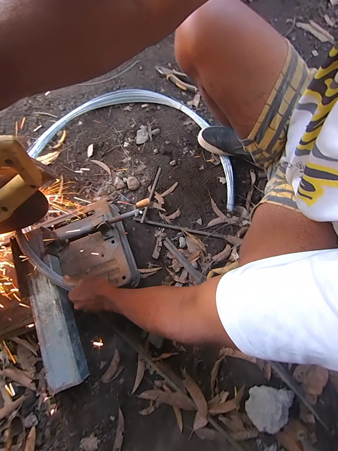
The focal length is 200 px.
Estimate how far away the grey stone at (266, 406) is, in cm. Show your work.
Opposite edges: (245, 402), (293, 402)
True size ~ 12.0 cm
Size in the image = 293 - 245 = 48 px
Distance = focal length * true size / size in the image = 200 * 12.0 / 48 = 50.0 cm
